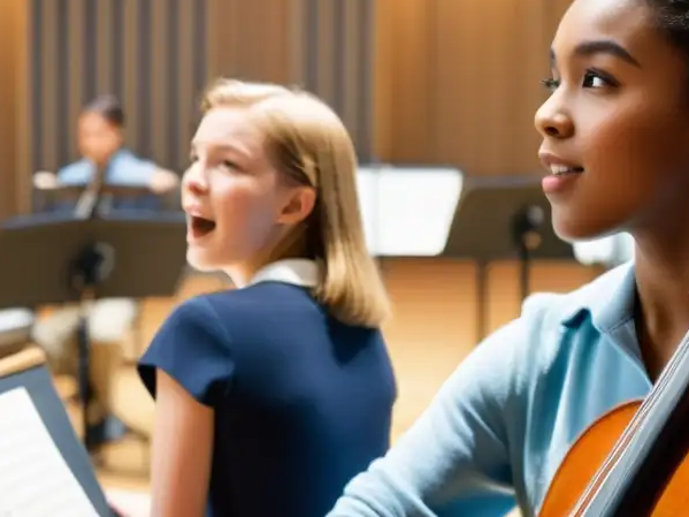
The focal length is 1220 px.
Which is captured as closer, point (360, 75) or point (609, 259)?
point (609, 259)

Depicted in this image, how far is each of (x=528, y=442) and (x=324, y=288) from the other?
69cm

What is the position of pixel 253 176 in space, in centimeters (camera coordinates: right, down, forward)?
(-13, -12, 173)

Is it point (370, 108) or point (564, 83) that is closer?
point (564, 83)

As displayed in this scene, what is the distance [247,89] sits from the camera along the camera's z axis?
1780mm

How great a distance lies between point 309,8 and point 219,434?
7.63 metres

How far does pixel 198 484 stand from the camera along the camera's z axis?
157 cm

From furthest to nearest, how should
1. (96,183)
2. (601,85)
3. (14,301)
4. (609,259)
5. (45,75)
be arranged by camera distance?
(45,75) > (96,183) > (609,259) > (14,301) > (601,85)

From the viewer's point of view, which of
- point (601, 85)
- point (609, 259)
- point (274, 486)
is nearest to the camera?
point (601, 85)

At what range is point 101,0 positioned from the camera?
27.5ft

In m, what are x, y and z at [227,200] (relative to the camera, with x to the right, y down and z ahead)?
(-0.17, -0.08, 1.73)

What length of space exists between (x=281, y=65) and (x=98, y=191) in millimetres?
3219

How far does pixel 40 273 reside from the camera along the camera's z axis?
13.8 feet

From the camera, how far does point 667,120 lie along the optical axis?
93 centimetres

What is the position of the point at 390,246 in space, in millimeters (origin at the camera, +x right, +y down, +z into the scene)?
(175, -44, 4643)

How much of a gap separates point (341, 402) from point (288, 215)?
0.28 metres

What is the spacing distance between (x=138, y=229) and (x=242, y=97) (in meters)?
2.72

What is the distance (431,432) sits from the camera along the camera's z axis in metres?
1.08

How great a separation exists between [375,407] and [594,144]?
852 mm

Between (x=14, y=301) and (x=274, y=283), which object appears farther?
(x=14, y=301)

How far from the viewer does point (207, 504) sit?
1647mm

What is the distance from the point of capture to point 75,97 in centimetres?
832

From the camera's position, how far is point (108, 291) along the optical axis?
440cm
